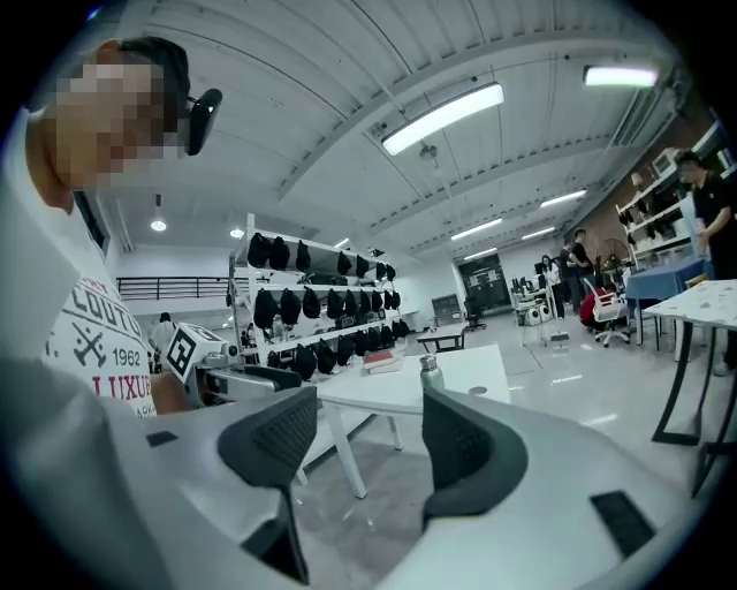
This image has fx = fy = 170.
Please compute the straight-line distance between the bottle located at [432, 371] and pixel [431, 203]. -> Best guess: 3.00 m.
Please compute the straight-line distance between pixel [308, 356] and pixel [334, 449]. -> Best guess: 0.92 m.
Please compute the straight-line distance between pixel [473, 191] and pixel [331, 259]. -> Best guess: 2.95 m.
